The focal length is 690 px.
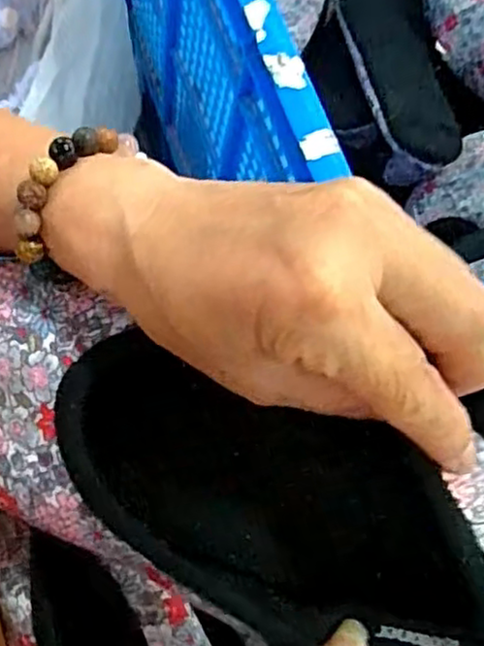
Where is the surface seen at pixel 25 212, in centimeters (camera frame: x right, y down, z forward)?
(-7.3, -3.6, 22.3)

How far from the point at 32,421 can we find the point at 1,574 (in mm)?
108

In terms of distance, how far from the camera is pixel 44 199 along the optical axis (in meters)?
0.224

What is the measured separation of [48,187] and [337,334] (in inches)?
4.44

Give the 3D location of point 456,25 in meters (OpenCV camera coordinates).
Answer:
(0.196, -0.280, 0.714)

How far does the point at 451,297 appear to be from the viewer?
0.608 feet

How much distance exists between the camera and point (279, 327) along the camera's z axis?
0.176 m

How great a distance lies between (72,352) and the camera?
0.239 meters

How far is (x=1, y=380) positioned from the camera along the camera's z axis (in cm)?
24.3

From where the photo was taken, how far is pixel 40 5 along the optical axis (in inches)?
36.17

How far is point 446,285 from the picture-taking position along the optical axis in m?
0.186

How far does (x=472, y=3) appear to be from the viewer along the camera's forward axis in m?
0.703

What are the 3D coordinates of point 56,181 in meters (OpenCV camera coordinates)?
(-0.063, -0.047, 0.225)

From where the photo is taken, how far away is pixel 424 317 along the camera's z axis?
18.8 cm
